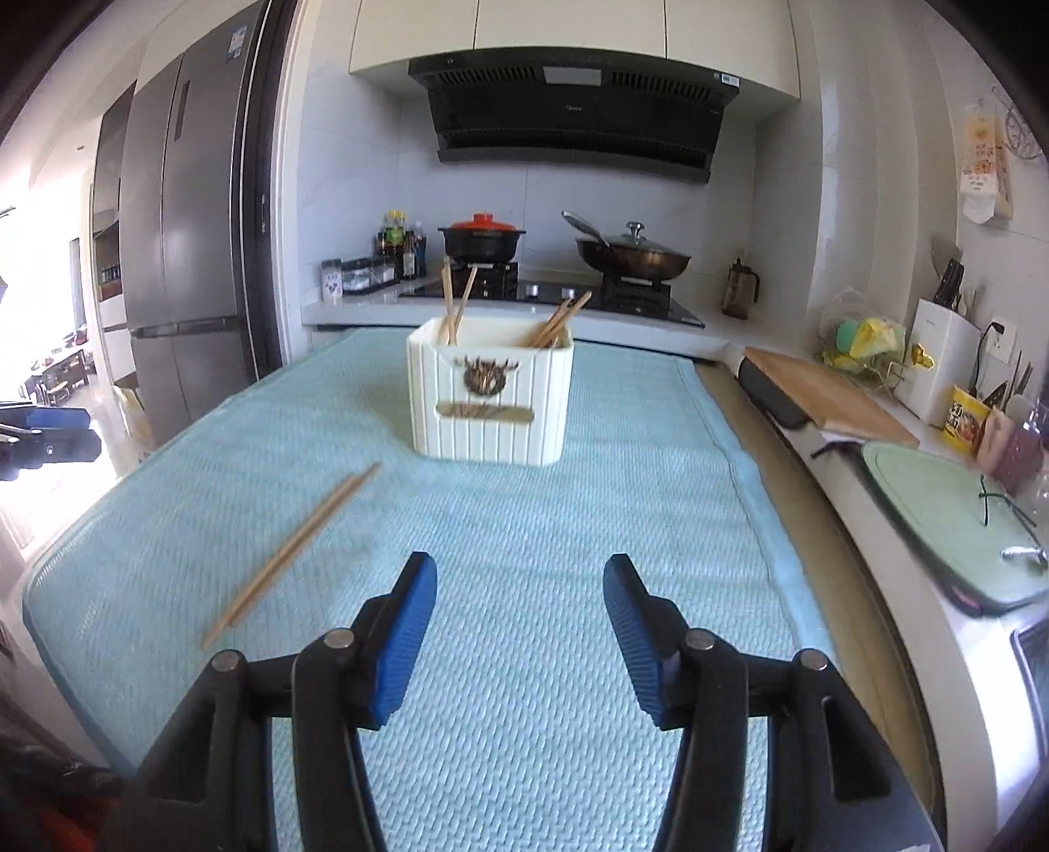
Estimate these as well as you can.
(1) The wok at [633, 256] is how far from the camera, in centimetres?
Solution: 87.4 cm
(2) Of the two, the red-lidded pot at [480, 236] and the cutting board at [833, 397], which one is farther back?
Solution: the red-lidded pot
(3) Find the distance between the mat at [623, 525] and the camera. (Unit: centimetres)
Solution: 34.9 cm
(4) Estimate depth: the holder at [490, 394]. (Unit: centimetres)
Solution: 37.8 cm
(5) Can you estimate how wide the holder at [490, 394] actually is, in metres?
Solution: 0.156 m
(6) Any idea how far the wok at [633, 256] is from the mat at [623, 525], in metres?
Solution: 0.781 m
